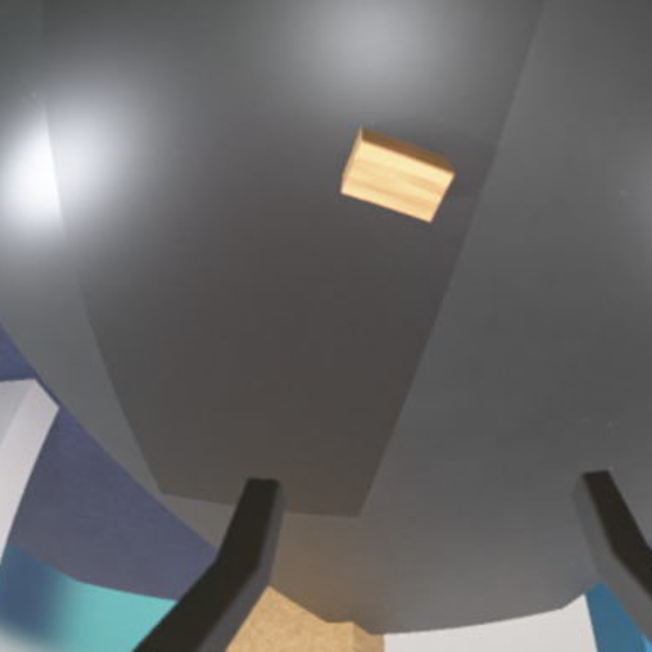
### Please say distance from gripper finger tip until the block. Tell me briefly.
I estimate 0.112 metres.

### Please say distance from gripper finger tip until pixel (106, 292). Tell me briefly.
I estimate 0.207 metres.

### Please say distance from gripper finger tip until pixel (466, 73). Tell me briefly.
I estimate 0.147 metres.

